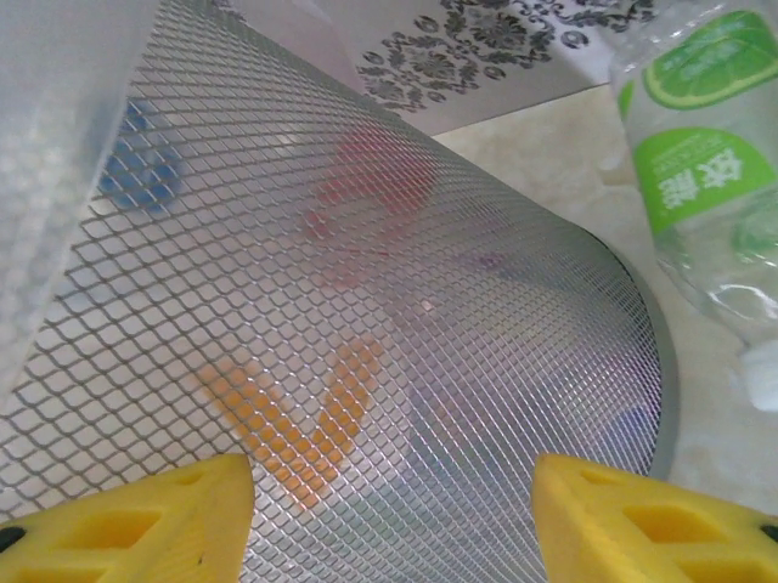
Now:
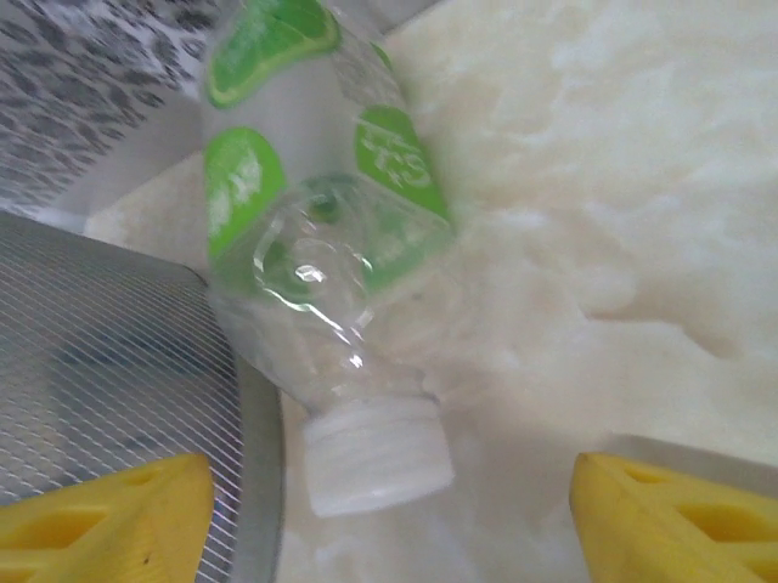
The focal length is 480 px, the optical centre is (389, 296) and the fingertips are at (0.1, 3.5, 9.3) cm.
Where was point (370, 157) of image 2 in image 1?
out of view
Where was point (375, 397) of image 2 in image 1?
out of view
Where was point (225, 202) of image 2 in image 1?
[692, 185]
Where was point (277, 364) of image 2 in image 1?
[730, 306]
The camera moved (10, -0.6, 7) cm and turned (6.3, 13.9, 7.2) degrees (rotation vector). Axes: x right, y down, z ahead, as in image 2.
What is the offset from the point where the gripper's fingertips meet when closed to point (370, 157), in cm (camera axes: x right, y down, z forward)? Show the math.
Same point in image 1: out of view, so can't triangulate
Depth: about 11.7 cm
Right of the camera = (x - centre x) * depth / focal length = (370 - 389) * 11.7 / 480 = -0.5 cm
Down from the camera = (y - centre y) * depth / focal length = (157 - 296) * 11.7 / 480 = -3.4 cm
From the fingertips = (right, down, depth) - fingertips = (-0.5, -3.4, 11.7) - (0.1, 3.5, 9.3) = (-0.6, -6.9, 2.4) cm
Between the fingers? no
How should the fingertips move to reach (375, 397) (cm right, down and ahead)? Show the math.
Same point in image 1: out of view, so can't triangulate
Depth: about 10.1 cm
Right of the camera = (x - centre x) * depth / focal length = (375 - 389) * 10.1 / 480 = -0.3 cm
Down from the camera = (y - centre y) * depth / focal length = (397 - 296) * 10.1 / 480 = 2.1 cm
From the fingertips = (right, down, depth) - fingertips = (-0.3, 2.1, 10.1) - (0.1, 3.5, 9.3) = (-0.4, -1.4, 0.8) cm
Between the fingers? maybe
